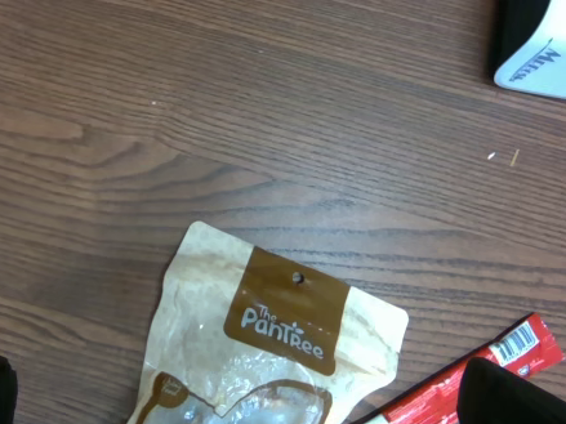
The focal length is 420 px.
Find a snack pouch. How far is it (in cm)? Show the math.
Pixel: (275, 342)
Edge pixels: (148, 341), (354, 405)
Span in the image = √((354 - 148)² + (405 - 341)²) = 216 px
Actual span ≈ 13.4 cm
Depth = focal length × actual span / span in the image = 420 × 13.4 / 216 = 26.1 cm
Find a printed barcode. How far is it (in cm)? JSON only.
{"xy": [518, 342], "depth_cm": 27.4}
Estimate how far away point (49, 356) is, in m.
0.271
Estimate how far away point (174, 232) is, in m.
0.279
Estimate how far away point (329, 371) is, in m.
0.247
